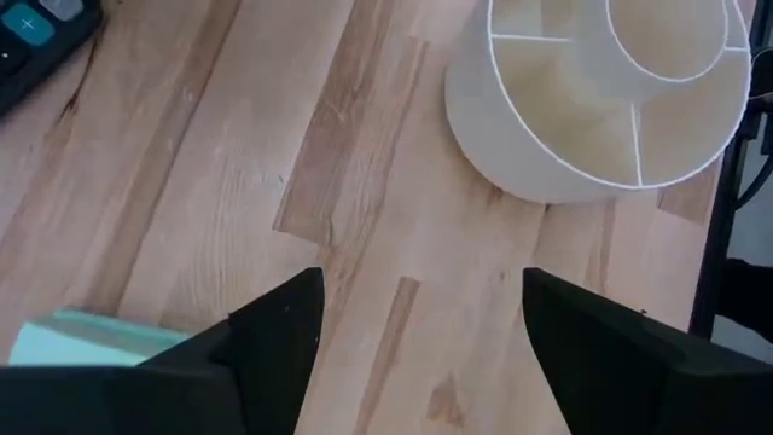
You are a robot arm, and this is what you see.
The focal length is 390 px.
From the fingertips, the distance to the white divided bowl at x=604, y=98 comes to 15.2 cm.
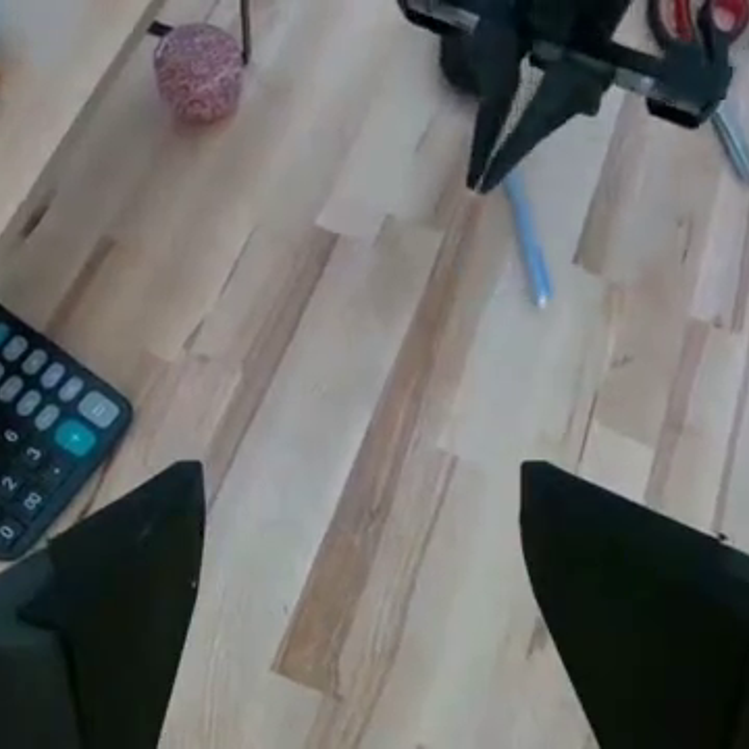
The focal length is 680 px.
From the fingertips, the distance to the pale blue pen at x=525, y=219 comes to 43.7 cm.
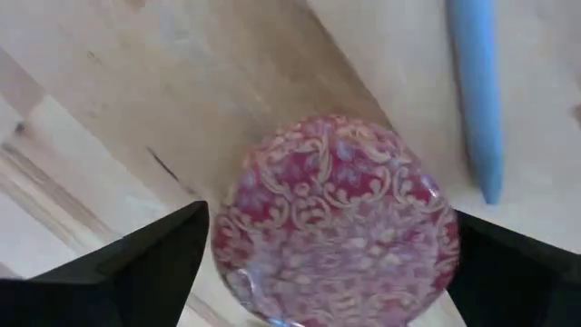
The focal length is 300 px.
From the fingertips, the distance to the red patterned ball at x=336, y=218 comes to 3.5 cm.
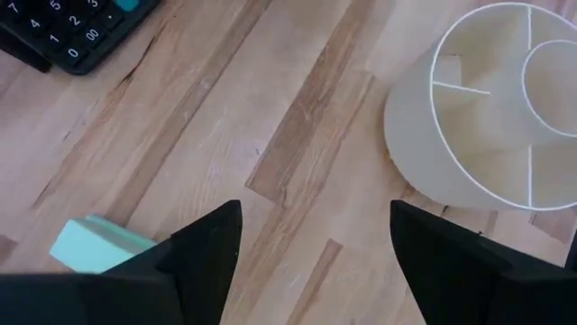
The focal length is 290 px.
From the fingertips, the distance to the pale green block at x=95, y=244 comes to 17.5 cm.
